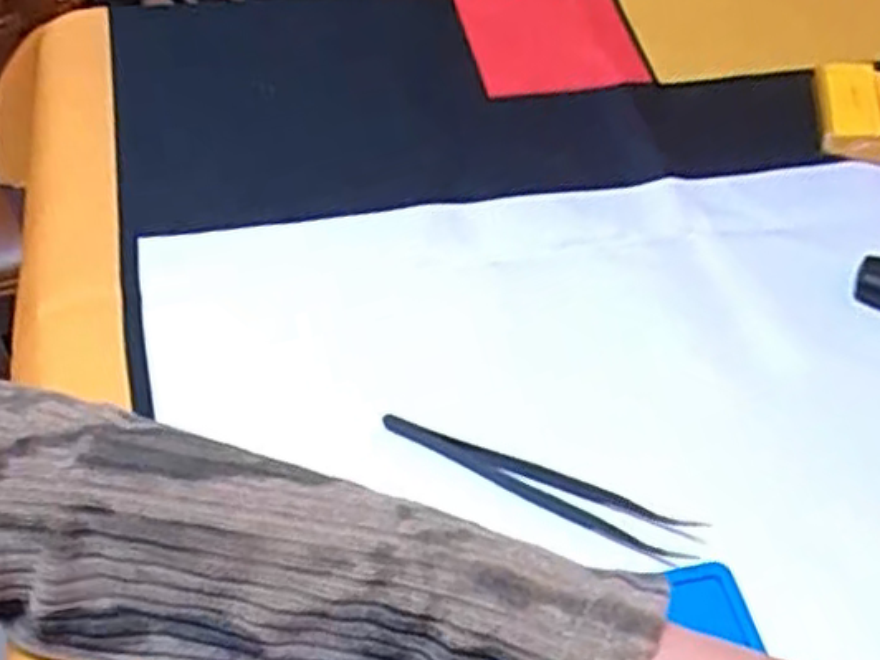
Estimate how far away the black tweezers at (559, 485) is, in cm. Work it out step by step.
Opposite edges: (382, 420), (687, 533)
Physical size parallel to the image plane ≈ 11.4 cm
Apparent size = √((687 − 382)² + (533 − 420)²) = 325 px
Focal length ≈ 980 px
Depth = focal length × physical size / apparent size = 980 × 11.4 / 325 = 34.4 cm
